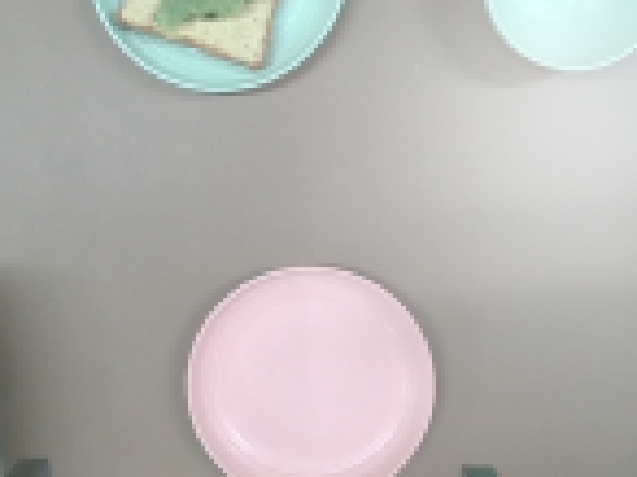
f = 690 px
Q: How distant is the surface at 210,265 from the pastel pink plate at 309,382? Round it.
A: 13cm
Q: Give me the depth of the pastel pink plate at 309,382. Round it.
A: 57cm
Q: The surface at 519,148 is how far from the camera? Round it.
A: 56cm
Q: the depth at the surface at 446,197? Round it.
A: 56cm
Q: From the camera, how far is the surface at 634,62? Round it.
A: 55cm
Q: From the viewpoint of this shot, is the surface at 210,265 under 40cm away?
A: no
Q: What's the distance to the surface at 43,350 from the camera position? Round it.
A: 57cm
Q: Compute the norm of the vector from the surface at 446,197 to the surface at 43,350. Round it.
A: 36cm
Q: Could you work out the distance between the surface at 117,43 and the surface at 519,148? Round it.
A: 33cm
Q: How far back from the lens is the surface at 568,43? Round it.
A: 53cm
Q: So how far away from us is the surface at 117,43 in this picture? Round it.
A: 52cm
